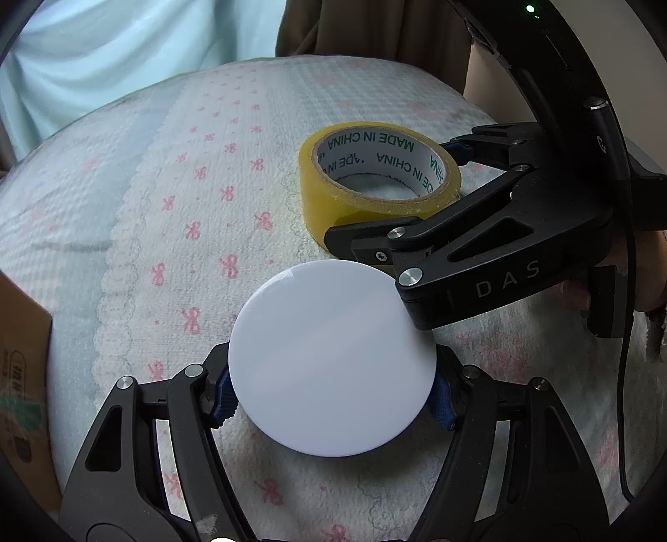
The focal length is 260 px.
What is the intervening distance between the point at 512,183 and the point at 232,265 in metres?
0.141

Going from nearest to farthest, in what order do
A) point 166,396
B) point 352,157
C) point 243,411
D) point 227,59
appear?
1. point 166,396
2. point 243,411
3. point 352,157
4. point 227,59

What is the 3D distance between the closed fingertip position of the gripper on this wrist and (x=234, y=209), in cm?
9.5

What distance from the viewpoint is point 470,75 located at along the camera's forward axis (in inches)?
19.10

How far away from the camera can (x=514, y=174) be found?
8.0 cm

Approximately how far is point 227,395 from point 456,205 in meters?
0.105

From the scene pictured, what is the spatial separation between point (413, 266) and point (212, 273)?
0.108m

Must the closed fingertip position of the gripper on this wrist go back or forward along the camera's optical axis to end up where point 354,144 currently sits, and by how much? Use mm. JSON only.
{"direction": "forward", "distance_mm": 30}

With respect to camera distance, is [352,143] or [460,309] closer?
[460,309]

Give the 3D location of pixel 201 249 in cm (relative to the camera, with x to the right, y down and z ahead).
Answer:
(-8.0, -0.4, 13.9)

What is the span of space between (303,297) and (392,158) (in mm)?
128

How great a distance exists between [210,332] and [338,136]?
136 millimetres

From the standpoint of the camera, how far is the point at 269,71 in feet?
1.086

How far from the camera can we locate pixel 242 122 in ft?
0.738

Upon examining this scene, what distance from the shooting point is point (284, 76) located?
0.316m

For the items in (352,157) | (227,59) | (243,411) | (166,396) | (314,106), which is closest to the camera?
(166,396)

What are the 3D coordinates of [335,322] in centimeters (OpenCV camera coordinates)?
(0.0, 2.1, 7.6)

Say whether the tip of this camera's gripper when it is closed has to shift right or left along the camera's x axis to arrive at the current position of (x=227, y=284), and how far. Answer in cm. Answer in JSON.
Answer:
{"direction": "left", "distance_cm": 5.7}

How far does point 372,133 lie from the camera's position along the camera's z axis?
15.7cm

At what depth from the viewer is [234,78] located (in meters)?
0.317

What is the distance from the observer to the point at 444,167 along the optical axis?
13.0 cm

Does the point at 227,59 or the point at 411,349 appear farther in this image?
the point at 227,59

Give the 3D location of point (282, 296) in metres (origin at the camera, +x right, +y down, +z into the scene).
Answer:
(-0.017, 0.013, 0.081)

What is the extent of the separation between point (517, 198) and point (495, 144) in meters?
0.072

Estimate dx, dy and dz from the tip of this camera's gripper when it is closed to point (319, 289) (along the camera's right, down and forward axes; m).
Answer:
(-0.005, -0.024, -0.049)

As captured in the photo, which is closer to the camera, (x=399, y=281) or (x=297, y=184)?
(x=399, y=281)

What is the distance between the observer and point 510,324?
0.118 metres
